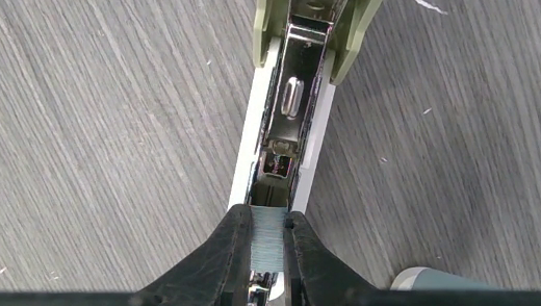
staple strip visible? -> Yes.
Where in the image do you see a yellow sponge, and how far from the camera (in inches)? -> I don't see the yellow sponge anywhere in the frame.
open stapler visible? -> Yes.
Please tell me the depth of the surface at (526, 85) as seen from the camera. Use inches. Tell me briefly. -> Close to 6.7 inches.
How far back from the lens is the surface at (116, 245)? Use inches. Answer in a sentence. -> The surface at (116, 245) sits about 7.4 inches away.
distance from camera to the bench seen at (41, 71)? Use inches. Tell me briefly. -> 6.9 inches from the camera.
